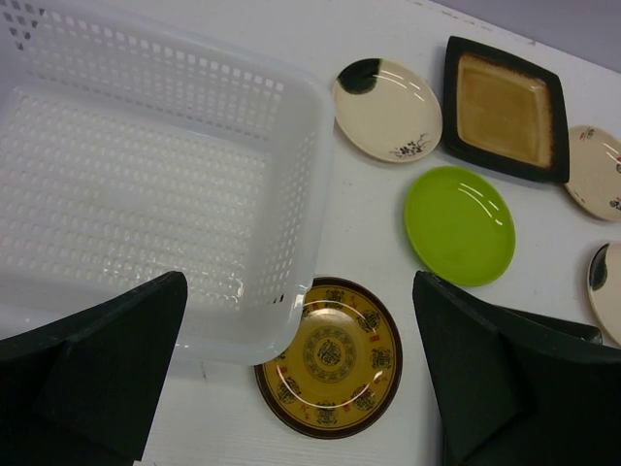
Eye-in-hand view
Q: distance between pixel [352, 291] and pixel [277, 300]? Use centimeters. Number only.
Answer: 11.7
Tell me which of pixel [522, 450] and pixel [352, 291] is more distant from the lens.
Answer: pixel [352, 291]
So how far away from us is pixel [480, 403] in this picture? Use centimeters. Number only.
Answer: 9.1
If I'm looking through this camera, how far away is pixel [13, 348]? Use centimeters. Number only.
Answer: 7.5
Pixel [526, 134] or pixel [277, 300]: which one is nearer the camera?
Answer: pixel [277, 300]
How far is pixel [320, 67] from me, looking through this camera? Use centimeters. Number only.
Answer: 47.8
